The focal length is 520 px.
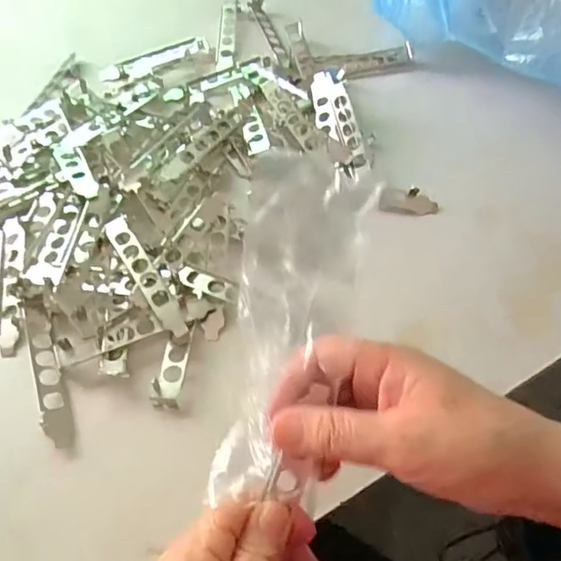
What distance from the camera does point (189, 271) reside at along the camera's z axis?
0.415 metres

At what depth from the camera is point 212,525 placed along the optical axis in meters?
0.255

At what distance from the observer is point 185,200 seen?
452mm

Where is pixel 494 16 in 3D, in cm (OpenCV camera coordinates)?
(22.1, -27.2, 53.6)

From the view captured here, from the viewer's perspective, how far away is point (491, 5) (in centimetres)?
54.1

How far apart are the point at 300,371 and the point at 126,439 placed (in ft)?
0.536

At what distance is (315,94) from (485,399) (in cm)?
35.7

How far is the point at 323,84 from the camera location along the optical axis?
1.666ft

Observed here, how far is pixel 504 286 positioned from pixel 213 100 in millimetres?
322

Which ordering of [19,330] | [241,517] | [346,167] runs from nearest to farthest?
1. [241,517]
2. [19,330]
3. [346,167]

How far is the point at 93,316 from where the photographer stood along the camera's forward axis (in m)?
0.393

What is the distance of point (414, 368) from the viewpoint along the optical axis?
0.261 m

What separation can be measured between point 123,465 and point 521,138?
0.439m

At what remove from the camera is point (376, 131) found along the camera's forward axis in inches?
20.07

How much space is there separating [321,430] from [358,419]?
1.8cm

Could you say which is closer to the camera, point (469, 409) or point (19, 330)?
point (469, 409)

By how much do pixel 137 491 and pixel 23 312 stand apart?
0.163m

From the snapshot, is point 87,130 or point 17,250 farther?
point 87,130

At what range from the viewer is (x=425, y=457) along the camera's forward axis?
232mm

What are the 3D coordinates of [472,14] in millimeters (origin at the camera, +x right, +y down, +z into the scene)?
(199, -274, 538)

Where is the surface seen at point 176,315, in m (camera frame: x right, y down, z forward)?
(-0.078, 0.026, 0.388)

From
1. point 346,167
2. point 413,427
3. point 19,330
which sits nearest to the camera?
point 413,427

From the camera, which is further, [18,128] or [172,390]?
[18,128]
